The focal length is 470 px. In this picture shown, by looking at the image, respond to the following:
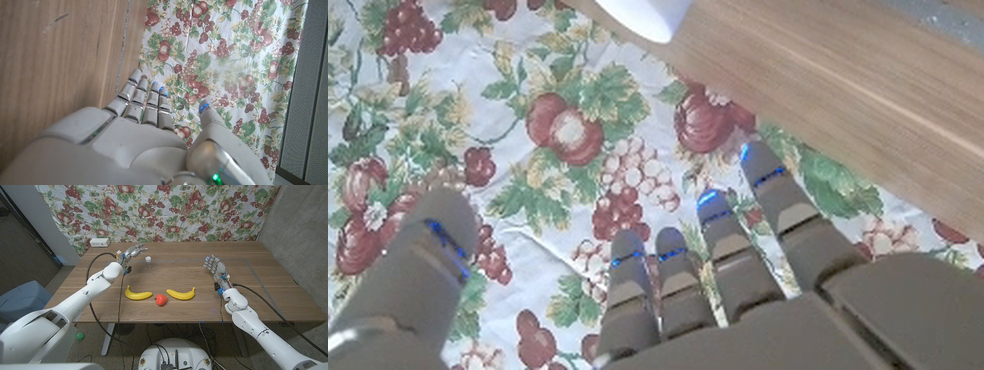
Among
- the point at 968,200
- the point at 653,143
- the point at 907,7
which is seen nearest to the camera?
the point at 907,7

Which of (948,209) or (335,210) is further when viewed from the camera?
(335,210)

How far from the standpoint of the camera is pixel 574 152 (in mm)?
509

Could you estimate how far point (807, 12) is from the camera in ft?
0.839

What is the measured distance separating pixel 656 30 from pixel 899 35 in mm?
133

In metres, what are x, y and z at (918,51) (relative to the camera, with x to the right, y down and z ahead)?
(0.128, -0.059, 0.227)

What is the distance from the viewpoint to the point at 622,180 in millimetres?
490

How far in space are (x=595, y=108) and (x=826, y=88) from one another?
26.4 cm

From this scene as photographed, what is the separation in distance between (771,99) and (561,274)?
10.21 inches

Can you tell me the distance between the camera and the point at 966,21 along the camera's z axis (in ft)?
0.625

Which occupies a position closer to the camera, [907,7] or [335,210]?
[907,7]

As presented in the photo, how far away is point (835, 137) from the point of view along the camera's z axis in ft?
1.293

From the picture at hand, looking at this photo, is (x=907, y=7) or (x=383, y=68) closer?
(x=907, y=7)

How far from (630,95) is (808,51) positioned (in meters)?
0.246

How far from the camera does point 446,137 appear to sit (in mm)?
553

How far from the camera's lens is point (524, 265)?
49.5cm

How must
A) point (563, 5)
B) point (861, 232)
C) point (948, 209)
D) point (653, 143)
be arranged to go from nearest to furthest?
point (948, 209)
point (861, 232)
point (653, 143)
point (563, 5)

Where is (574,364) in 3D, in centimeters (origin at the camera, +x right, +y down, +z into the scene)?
(-8.0, 16.3, 45.7)

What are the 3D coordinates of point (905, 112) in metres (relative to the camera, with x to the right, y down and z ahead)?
(0.155, -0.041, 0.287)

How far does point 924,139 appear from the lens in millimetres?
302

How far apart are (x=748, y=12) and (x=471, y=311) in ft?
1.287

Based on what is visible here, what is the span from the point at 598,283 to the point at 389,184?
0.929 ft

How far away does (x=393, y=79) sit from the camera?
1.923 ft
